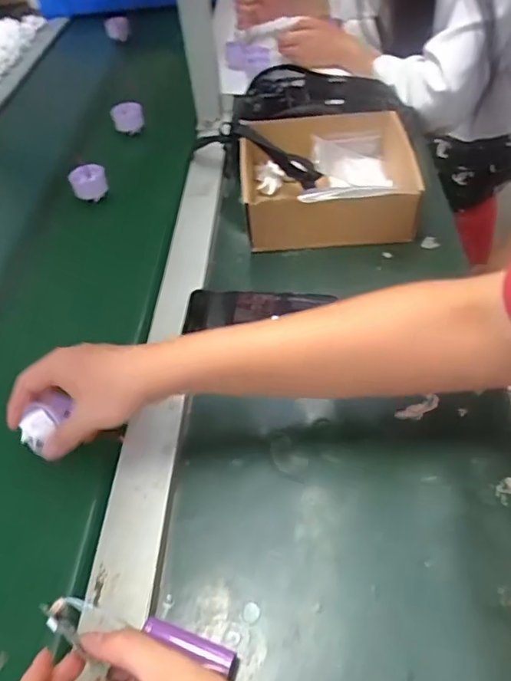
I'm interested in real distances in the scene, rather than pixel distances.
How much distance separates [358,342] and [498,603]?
0.207m

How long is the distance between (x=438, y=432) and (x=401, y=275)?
216mm

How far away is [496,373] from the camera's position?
369 mm

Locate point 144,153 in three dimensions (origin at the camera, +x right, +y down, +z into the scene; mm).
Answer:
(-181, -305, 837)

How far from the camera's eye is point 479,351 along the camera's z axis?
36.6 centimetres

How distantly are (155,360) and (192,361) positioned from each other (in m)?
0.028

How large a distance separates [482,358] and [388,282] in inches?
9.68

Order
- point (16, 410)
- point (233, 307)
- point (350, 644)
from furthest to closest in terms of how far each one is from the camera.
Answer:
point (233, 307)
point (16, 410)
point (350, 644)

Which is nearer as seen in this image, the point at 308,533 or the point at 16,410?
the point at 308,533

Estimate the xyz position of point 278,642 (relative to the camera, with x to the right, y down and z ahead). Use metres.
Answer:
(0.016, 0.207, 0.351)

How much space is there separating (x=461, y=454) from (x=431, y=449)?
0.95 inches

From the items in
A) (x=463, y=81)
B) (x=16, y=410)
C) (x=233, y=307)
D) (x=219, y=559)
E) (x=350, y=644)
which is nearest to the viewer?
(x=350, y=644)

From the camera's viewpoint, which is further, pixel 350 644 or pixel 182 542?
pixel 182 542

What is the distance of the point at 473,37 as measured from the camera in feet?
2.369

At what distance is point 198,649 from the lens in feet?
1.119

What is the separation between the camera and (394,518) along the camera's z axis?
399 millimetres

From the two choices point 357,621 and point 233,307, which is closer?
point 357,621

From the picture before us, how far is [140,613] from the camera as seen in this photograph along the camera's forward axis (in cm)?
36.2

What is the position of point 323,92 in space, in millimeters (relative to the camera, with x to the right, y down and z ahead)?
(102, -374, 772)

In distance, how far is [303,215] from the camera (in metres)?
0.590

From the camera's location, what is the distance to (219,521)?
1.350 ft

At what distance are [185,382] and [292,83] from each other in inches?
22.28

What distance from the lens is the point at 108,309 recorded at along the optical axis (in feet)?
2.665
